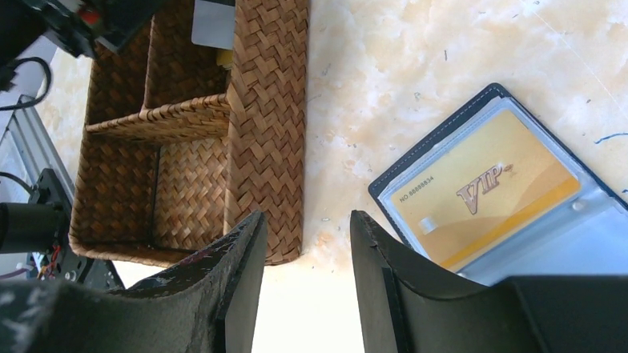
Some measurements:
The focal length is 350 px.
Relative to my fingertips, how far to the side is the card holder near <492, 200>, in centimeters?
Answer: 10.0 cm to the right.
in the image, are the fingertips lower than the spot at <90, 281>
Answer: No.
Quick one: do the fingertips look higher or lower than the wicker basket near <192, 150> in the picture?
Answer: Lower.
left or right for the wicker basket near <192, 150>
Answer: Left.
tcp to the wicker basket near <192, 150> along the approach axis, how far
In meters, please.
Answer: 0.154 m.
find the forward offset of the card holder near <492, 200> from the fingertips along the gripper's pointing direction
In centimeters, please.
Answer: 2.9 cm.
